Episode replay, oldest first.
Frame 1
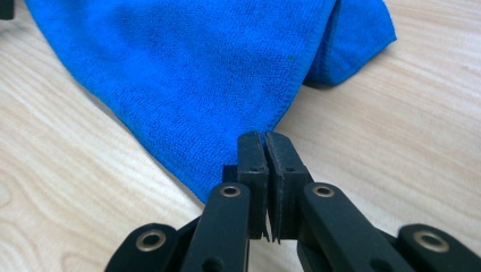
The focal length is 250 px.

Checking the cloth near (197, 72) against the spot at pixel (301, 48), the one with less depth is the spot at pixel (301, 48).
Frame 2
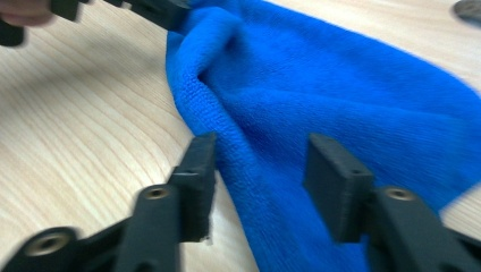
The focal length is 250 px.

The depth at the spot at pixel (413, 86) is 17.3 cm.
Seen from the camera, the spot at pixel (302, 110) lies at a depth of 13.9 cm.
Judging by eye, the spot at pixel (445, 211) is 12.6 cm from the camera.
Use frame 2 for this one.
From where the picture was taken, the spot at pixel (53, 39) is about 26.5 cm away.
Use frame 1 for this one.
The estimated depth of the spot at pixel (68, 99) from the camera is 18.1 cm.
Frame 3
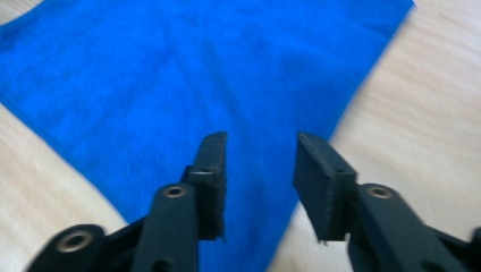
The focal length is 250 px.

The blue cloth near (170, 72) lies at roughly 19.8 cm from the camera.
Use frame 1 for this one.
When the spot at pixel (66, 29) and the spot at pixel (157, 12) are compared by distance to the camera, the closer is the spot at pixel (157, 12).
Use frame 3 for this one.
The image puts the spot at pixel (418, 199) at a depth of 14.3 cm.
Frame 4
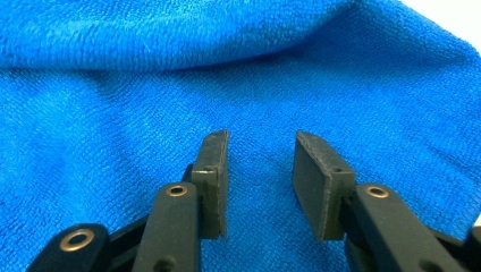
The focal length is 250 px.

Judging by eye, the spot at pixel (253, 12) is 11.5 cm from the camera.
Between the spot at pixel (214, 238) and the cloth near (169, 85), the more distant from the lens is the cloth near (169, 85).
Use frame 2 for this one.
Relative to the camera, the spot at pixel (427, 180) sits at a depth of 11.0 cm.
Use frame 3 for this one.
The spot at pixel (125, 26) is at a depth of 22.6 cm.
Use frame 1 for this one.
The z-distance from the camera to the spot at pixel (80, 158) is 15.5 cm.
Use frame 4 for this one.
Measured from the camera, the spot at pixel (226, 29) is 11.8 cm away.
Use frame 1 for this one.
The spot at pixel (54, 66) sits 20.1 cm from the camera.
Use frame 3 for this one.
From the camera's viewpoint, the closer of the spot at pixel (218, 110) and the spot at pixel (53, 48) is the spot at pixel (218, 110).
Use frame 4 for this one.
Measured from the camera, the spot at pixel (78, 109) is 10.6 cm away.
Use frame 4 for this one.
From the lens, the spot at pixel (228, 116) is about 11.3 cm away.
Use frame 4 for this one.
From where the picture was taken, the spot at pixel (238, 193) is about 9.3 cm away.
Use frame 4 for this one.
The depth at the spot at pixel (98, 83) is 11.8 cm.
